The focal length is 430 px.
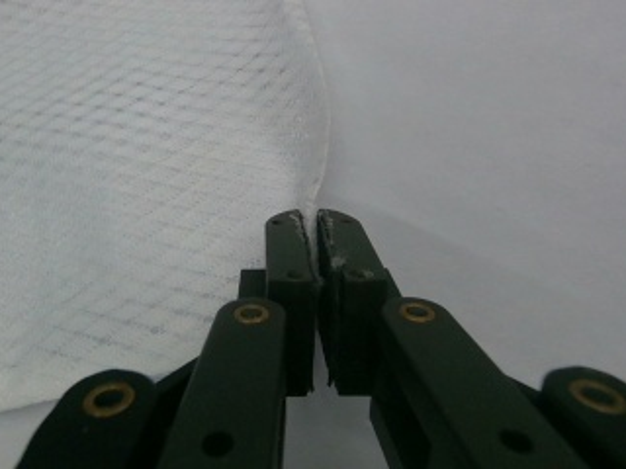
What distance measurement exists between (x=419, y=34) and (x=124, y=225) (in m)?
0.114

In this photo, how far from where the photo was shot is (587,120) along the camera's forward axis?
5.09 inches

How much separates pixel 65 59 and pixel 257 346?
0.147 m

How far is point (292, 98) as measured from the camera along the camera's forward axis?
129mm

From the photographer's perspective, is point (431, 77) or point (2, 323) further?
point (431, 77)

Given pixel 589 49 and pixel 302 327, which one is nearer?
pixel 302 327

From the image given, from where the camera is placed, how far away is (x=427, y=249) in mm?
117

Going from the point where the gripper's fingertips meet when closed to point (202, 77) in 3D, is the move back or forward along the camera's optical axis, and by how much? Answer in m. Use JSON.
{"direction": "forward", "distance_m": 0.031}

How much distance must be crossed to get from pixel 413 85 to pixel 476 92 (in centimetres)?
1.9

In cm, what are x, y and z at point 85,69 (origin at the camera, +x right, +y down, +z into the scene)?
(-8.3, -6.0, 14.9)

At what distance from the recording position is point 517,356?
0.106 metres

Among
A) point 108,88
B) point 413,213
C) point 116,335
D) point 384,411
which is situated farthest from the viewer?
point 108,88

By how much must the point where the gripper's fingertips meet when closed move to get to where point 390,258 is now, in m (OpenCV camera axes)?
(0.019, 0.000, 0.004)

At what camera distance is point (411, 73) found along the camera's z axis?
0.138 metres

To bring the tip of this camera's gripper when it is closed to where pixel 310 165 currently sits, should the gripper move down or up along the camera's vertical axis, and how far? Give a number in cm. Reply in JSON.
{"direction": "up", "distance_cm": 2.6}

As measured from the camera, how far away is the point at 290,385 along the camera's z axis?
77mm

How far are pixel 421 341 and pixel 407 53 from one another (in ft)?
0.356

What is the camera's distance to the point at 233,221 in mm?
113

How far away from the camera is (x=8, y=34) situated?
155 mm

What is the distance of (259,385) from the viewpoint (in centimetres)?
5.3

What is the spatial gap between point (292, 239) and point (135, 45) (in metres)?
0.111

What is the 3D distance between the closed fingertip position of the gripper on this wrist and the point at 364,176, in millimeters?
30

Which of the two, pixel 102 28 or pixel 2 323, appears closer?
pixel 2 323

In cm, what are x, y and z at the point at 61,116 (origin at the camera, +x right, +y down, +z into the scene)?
(-8.6, -4.1, 14.0)

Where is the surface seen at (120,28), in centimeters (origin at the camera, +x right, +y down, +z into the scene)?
(-7.3, -7.8, 15.5)

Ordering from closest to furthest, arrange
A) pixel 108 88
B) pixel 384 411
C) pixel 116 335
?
pixel 384 411 < pixel 116 335 < pixel 108 88
